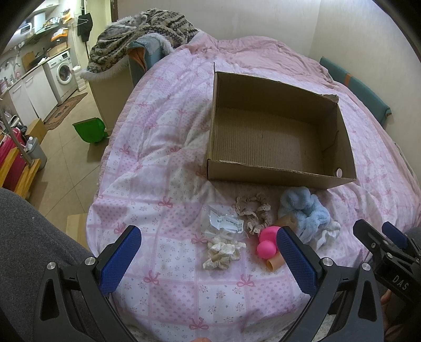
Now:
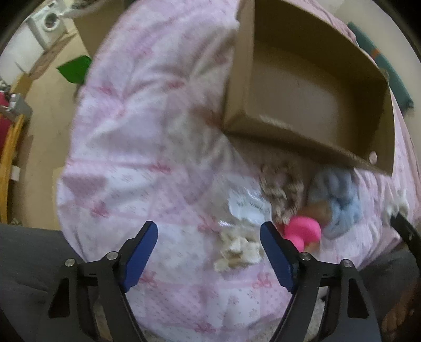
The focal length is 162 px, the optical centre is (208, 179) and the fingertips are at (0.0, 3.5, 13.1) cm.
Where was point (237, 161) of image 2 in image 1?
[217, 197]
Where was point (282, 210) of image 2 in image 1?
[253, 225]
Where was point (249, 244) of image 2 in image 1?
[226, 245]
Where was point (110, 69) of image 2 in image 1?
[128, 135]
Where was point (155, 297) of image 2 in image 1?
[157, 294]
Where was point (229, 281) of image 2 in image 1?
[216, 279]
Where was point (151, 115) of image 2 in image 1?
[159, 169]
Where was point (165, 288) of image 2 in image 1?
[165, 284]
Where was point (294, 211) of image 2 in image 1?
[265, 225]
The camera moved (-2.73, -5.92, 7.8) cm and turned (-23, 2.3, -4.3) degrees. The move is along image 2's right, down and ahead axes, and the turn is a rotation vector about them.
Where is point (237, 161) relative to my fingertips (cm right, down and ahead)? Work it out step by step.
In image 1: (217, 197)
Lens distortion: small
Corrected for the turn = (217, 197) rotated by (23, -2.3, 4.3) degrees = (212, 131)
Parallax in y = 131 − 161 = -30 px
Pixels from centre = 131 − 179 = -48 px
Depth = (focal length × move down − pixels from centre × move ahead) / parallax = (162 × (-5.92) − (-48) × 7.8) / (-30) = (-959.04 − (-374.4)) / (-30) = -584.64 / (-30) = 19.5 cm
Right of the camera = (x − centre x) × depth / focal length = (237 − 208) × 19.5 / 162 = 3.5 cm
Down from the camera = (y − centre y) × depth / focal length = (161 − 179) × 19.5 / 162 = -2.2 cm
Offset = (right, down, depth) − fingertips = (3.5, -2.2, 19.5) − (0.0, 3.5, 13.1) = (3.5, -5.7, 6.4) cm
Between the fingers? no
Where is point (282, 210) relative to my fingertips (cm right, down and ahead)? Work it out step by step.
In image 1: (253, 225)
Lens distortion: small
Corrected for the turn = (253, 225) rotated by (23, -2.3, 4.3) degrees = (244, 161)
Parallax in y = 161 − 210 = -49 px
Pixels from centre = 161 − 179 = -18 px
Depth = (focal length × move down − pixels from centre × move ahead) / parallax = (162 × (-5.92) − (-18) × 7.8) / (-49) = (-959.04 − (-140.4)) / (-49) = -818.64 / (-49) = 16.7 cm
Right of the camera ≈ 8.3 cm
Down from the camera ≈ 3.6 cm
Offset = (right, down, depth) − fingertips = (8.3, 3.6, 16.7) − (0.0, 3.5, 13.1) = (8.3, 0.1, 3.6) cm
Between the fingers? no
